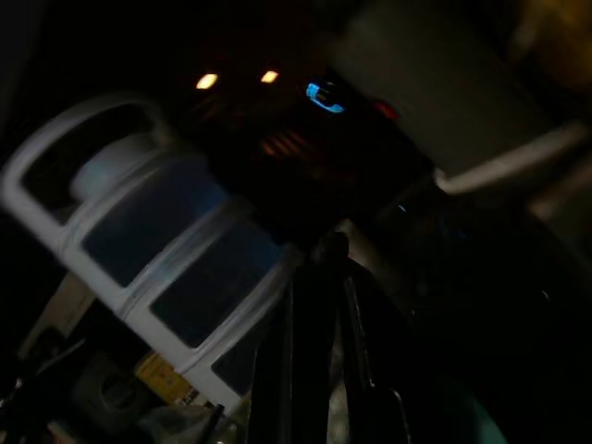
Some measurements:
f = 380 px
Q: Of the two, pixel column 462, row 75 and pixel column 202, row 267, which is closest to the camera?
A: Pixel column 462, row 75
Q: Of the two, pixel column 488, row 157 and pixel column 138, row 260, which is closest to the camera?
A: Pixel column 488, row 157
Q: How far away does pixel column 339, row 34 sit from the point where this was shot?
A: 39.8 centimetres
